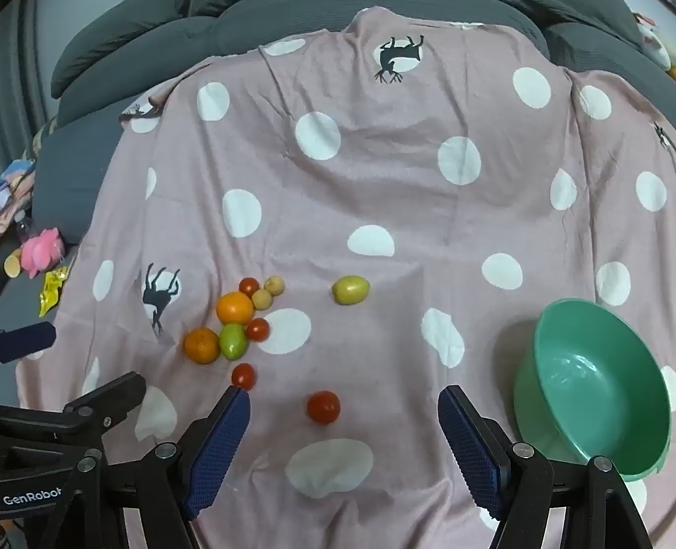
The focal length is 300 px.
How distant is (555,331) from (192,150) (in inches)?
21.43

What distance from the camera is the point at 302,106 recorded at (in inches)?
14.94

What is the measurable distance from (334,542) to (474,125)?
493 mm

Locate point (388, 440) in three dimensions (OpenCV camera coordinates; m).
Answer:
(0.042, 0.138, 0.224)

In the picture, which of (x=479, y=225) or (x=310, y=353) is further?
(x=479, y=225)

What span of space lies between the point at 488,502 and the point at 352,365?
255 mm

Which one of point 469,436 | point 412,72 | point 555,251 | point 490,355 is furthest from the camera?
point 555,251

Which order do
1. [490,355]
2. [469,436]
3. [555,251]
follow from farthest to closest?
[555,251]
[490,355]
[469,436]

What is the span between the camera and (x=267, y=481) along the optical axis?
18.6 centimetres

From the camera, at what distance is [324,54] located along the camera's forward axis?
0.362 metres

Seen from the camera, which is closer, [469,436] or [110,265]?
[469,436]

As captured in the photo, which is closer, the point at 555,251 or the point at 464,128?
the point at 464,128

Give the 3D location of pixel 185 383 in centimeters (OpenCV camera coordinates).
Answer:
(-17.0, 11.6, 28.9)

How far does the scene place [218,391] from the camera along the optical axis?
0.934 feet

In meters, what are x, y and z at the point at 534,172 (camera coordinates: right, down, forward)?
(0.298, -0.166, 0.377)

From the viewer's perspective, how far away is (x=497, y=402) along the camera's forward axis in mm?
255

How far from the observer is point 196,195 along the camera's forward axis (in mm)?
408

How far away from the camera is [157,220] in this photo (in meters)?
0.387

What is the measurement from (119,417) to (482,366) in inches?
12.69

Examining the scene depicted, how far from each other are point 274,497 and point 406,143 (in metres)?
0.426

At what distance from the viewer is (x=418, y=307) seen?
325 mm

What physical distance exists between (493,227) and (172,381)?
0.483 m

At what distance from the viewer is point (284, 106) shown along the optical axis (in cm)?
38.5
